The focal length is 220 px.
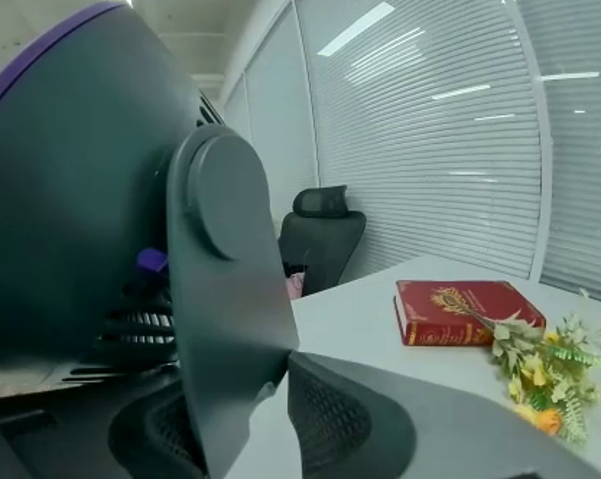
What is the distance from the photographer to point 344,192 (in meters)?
1.08

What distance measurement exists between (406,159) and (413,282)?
22.72 inches

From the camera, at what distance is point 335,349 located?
0.36 metres

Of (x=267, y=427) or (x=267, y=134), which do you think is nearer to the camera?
(x=267, y=427)

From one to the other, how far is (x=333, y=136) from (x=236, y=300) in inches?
49.82

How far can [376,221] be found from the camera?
1.04m

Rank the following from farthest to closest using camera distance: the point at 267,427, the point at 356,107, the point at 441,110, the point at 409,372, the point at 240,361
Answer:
the point at 356,107 → the point at 441,110 → the point at 409,372 → the point at 267,427 → the point at 240,361

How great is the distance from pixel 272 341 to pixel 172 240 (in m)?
0.07

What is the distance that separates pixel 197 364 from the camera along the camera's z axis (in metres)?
0.06

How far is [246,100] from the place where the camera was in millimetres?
2113

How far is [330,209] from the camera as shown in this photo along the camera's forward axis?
3.754 ft

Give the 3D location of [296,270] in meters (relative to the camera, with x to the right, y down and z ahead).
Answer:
(-0.013, 0.130, 0.906)

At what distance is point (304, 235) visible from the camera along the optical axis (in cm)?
120.7

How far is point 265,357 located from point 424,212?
89.7 cm

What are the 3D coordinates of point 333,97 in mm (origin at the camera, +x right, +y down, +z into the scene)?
(198, -776, 1097)

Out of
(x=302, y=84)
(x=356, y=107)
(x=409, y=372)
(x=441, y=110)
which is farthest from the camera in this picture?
(x=302, y=84)

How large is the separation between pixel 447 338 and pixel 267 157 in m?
1.93

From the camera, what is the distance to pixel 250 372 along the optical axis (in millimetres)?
83

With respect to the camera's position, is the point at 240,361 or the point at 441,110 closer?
the point at 240,361

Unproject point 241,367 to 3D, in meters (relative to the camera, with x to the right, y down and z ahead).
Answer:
(-0.023, 0.052, 0.079)

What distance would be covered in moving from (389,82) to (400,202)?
1.671 feet

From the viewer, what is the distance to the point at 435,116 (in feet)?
2.27

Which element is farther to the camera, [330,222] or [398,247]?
[330,222]
